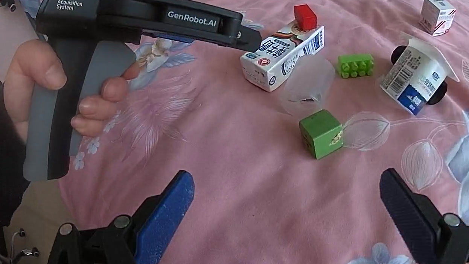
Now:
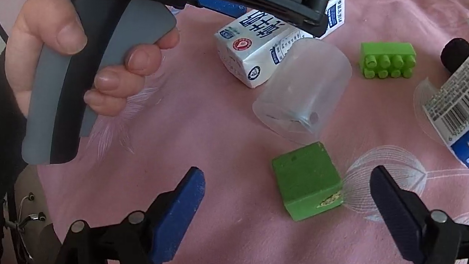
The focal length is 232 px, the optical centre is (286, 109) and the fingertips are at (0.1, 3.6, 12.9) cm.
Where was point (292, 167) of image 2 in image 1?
[312, 122]
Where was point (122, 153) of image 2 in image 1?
[176, 142]
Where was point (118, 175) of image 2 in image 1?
[174, 159]
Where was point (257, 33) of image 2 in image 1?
[271, 55]
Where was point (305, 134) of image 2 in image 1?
[315, 107]
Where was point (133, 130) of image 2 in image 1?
[181, 127]
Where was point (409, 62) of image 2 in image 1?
[369, 65]
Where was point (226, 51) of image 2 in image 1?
[252, 67]
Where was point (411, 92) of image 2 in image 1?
[373, 82]
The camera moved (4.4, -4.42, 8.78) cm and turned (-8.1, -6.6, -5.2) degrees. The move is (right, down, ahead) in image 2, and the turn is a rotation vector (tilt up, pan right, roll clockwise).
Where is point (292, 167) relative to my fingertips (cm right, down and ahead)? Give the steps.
Match in image 1: (312, 122)
Lens distortion: small
Without the rotation = (312, 122) rotated by (8.1, 6.6, 5.2) degrees = (340, 93)
Shift in y = 93 - 167 = -74 px
Pixels from centre = 93 - 109 = -16 px
Depth = (focal length * move down - pixels from centre * move ahead) / shift = (232 * (-4.42) - (-16) * 8.78) / (-74) = (-1025.44 - (-140.48)) / (-74) = -884.96 / (-74) = 12.0 cm
Right of the camera = (x - centre x) * depth / focal length = (292 - 286) * 12.0 / 232 = 0.3 cm
Down from the camera = (y - centre y) * depth / focal length = (167 - 109) * 12.0 / 232 = 3.0 cm
Offset = (right, down, depth) - fingertips = (0.3, 3.0, 12.0) - (0.1, 3.6, 12.9) = (0.2, -0.6, -0.9) cm
Is that point where the fingertips would close? yes
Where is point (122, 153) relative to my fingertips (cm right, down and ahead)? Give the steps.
Match in image 1: (176, 142)
Lens distortion: too large to triangulate
Estimated depth ≈ 16.3 cm
Right of the camera ≈ -14.3 cm
Down from the camera ≈ 3.8 cm
Offset = (right, down, depth) - fingertips = (-14.3, 3.8, 16.3) - (0.1, 3.6, 12.9) = (-14.4, 0.2, 3.4) cm
Is that point where the fingertips would close? no
